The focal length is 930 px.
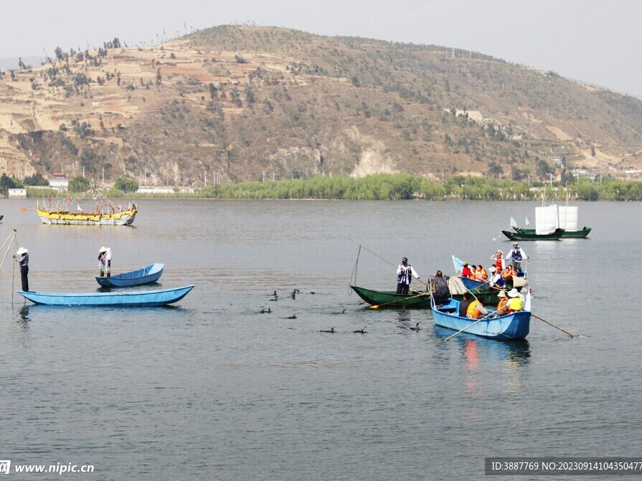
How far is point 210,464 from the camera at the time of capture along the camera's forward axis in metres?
28.7

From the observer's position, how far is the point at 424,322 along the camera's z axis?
52.2 meters

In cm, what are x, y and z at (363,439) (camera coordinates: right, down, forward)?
(141, 666, 3119)

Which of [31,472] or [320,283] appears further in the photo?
[320,283]

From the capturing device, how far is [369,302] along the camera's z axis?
57.3m

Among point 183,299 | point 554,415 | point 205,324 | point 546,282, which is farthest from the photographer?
point 546,282

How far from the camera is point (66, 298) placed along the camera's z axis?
182ft

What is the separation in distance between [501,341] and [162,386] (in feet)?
58.1

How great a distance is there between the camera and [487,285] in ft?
189

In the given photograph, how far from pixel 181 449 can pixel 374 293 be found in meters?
28.2

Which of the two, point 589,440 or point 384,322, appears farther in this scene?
point 384,322

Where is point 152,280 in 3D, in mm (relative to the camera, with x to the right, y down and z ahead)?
(-12303, 2935, 67981)

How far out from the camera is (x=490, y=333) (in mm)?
46537

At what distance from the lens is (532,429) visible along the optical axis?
32.5 m

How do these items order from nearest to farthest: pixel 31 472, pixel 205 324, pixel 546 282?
pixel 31 472 < pixel 205 324 < pixel 546 282

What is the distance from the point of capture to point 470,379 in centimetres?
3882

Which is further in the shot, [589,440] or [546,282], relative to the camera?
[546,282]

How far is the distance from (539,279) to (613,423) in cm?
4452

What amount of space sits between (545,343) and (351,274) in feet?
109

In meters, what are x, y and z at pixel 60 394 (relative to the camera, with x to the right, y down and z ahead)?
(-10.07, 5.96, 35.97)

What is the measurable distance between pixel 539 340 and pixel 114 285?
105 ft

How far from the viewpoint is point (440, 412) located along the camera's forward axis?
112 feet

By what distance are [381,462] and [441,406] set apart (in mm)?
6315
